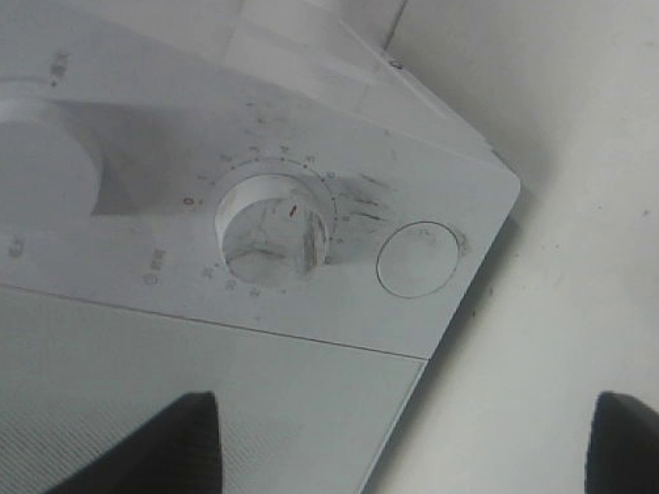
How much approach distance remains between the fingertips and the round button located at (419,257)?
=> Approximately 14.8 cm.
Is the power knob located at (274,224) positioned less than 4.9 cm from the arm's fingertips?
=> Nope.
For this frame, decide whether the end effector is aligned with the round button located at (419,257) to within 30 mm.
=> Yep.
